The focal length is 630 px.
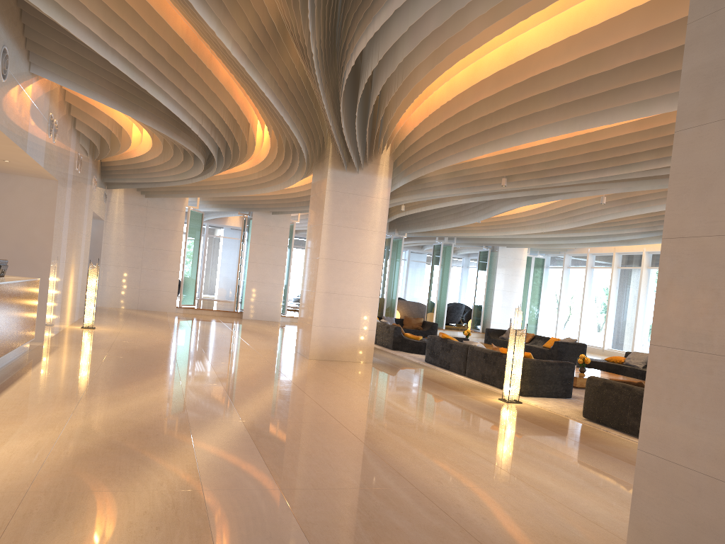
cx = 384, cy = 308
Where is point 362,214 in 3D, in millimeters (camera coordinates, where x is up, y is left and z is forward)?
(1745, 414, 11747)

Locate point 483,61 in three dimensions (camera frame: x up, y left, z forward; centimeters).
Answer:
(283, -114, 721)

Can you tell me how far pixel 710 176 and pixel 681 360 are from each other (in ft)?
3.31

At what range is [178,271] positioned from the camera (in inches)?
790

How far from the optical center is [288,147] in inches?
514

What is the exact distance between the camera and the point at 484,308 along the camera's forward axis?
79.6ft

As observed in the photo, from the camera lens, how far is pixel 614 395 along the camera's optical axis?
7.62 m

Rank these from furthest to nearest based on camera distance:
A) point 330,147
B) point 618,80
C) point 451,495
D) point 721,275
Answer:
1. point 330,147
2. point 618,80
3. point 451,495
4. point 721,275

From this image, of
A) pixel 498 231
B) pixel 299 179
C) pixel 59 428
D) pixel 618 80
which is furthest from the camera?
pixel 498 231

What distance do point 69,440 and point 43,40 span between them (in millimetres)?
4845

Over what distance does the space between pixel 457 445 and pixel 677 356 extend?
2894mm

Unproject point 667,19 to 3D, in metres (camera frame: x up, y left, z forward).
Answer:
(2.38, -2.33, 5.18)

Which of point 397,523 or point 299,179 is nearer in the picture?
point 397,523

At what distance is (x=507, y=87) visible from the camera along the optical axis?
7105mm

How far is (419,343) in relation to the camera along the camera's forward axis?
14.5 metres

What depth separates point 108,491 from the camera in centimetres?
384

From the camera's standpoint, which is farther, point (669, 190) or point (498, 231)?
point (498, 231)

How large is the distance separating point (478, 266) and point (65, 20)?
20068 mm

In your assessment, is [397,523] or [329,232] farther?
[329,232]

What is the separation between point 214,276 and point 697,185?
25.9 meters

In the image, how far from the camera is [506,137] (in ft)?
28.1

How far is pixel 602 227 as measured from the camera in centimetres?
1657

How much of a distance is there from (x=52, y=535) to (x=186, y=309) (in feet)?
58.3
